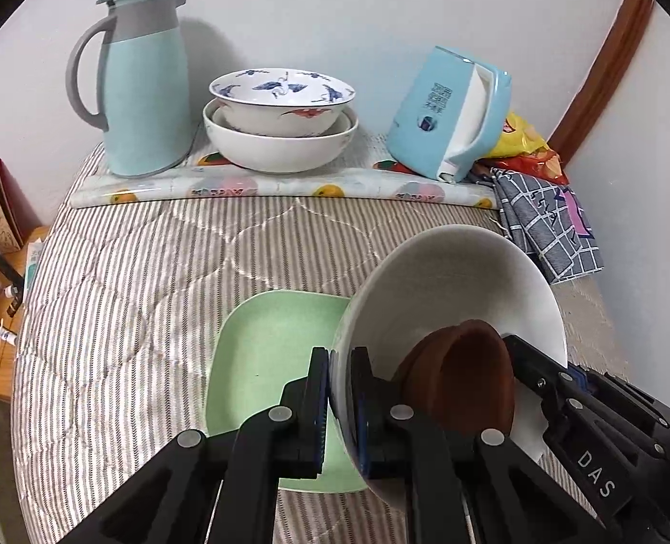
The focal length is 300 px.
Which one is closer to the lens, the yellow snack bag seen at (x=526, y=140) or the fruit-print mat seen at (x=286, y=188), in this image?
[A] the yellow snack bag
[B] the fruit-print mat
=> [B]
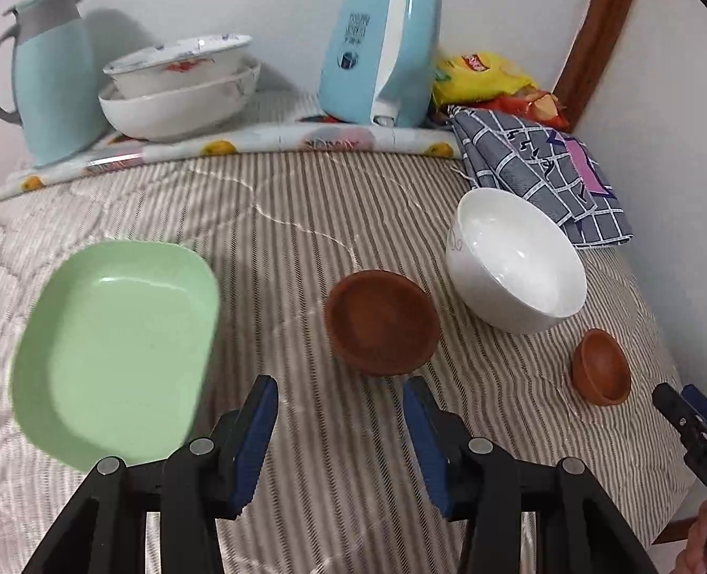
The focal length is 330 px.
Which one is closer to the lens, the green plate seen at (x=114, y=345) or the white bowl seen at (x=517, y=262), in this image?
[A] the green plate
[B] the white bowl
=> [A]
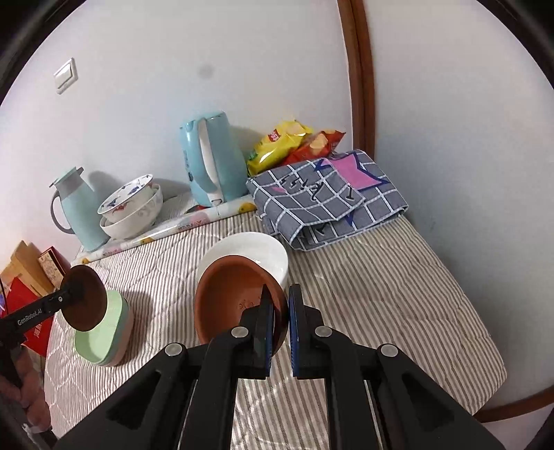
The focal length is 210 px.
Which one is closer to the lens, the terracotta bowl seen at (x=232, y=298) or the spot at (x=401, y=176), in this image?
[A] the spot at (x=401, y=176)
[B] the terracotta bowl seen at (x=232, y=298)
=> [B]
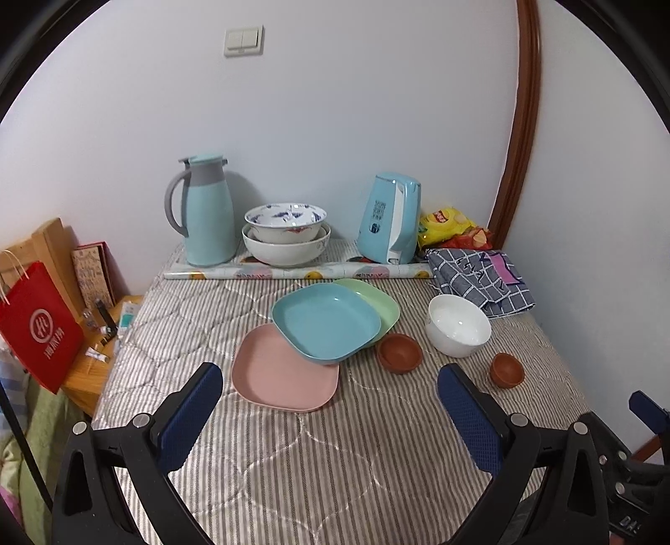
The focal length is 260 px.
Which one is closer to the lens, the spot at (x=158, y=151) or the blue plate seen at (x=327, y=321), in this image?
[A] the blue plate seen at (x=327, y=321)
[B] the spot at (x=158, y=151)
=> [A]
